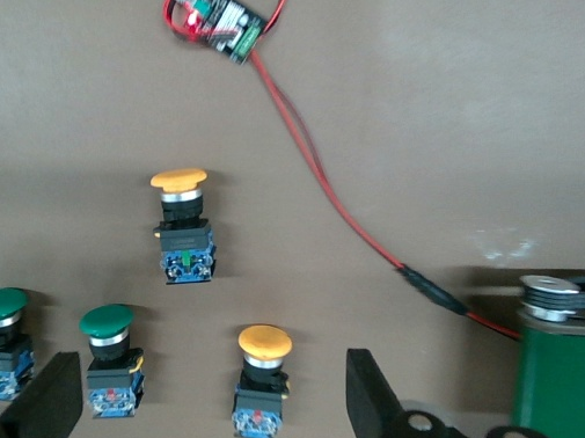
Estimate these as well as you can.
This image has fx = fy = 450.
> How much is the width of the yellow button at (265, 342) (centimeters)?
Just about 3.8 centimetres.
> How much is the width of the green-capped button at (103, 321) (centimeters)?
Just about 3.7 centimetres.
> Could you tell me how far apart the green-capped button at (103, 321) and the yellow button at (265, 342) really are (centimeters)?
Close to 12.0 centimetres.
> In this picture, how far from the camera is the yellow button at (265, 342) (centimeters)?
Estimated at 32.3 centimetres.
